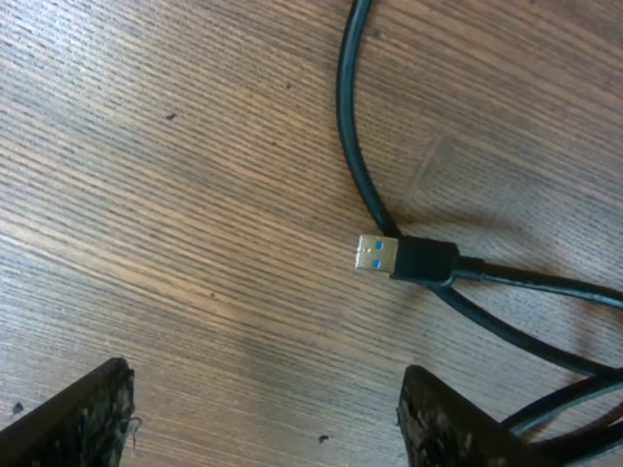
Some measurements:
### farther from camera: the spot at pixel [65, 55] than the spot at pixel [471, 407]? Reply YES or NO.
YES

### How far from the spot at pixel [53, 187] is the spot at pixel [97, 47]?
49mm

### Depth of the spot at pixel [474, 309] from the viewer?
172mm

### Quick check: how far is the spot at pixel [602, 214] from the spot at pixel [13, 73]?
216mm

### Which is more close to camera, the spot at pixel [602, 214] or the spot at pixel [13, 73]?
the spot at pixel [13, 73]

### The spot at pixel [97, 47] is how far from the camera?
127mm

